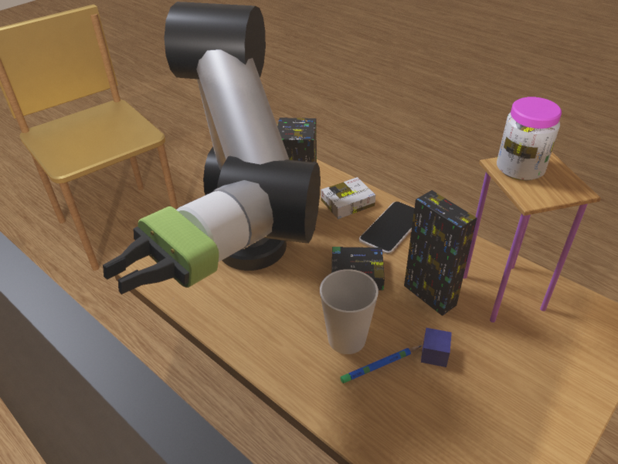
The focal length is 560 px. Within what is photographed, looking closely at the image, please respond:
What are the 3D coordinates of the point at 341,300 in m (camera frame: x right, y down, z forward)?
(0.051, 0.108, 0.878)

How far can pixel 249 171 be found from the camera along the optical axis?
658 millimetres

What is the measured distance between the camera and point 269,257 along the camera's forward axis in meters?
1.000

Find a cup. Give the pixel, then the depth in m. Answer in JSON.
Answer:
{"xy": [348, 298], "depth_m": 0.876}

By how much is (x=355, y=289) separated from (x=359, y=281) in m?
0.020

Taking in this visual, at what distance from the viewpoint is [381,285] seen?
95.9 cm

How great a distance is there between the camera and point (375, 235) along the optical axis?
106.4cm

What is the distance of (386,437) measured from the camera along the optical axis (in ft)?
2.505

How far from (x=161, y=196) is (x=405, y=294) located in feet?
6.121

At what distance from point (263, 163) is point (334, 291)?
0.908 feet

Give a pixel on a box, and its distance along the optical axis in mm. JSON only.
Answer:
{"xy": [348, 197], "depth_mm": 1120}

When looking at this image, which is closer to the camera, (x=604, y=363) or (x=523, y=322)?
(x=604, y=363)

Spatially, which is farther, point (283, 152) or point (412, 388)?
point (412, 388)

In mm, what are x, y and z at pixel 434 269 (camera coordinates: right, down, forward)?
(200, 60, 884)

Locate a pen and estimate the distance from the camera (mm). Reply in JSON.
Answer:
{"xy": [378, 364], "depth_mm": 841}

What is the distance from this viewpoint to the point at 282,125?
0.992 meters

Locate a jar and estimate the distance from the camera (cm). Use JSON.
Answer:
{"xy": [528, 138], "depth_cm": 74.5}

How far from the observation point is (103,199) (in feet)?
8.484

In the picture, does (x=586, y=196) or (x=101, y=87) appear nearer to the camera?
(x=586, y=196)

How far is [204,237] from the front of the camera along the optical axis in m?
0.588

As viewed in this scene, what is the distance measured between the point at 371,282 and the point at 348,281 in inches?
1.58
